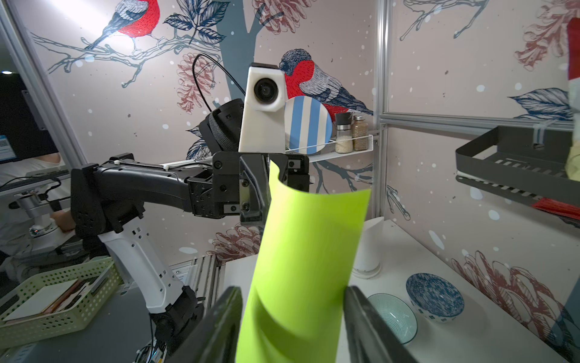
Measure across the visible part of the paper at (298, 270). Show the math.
Real span ≈ 4.2 cm
Edges: (256, 263), (348, 279)
Apparent span = √((348 - 256)² + (279 - 263)²) = 93 px
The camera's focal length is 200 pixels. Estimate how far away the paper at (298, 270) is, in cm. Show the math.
Depth = focal length · real span / apparent span = 200 · 4.2 / 93 = 9.0 cm
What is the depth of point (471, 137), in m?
0.526
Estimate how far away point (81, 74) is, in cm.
56.3
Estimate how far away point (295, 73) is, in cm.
70.6
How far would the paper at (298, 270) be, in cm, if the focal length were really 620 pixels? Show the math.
Depth = focal length · real span / apparent span = 620 · 4.2 / 93 = 28.0 cm
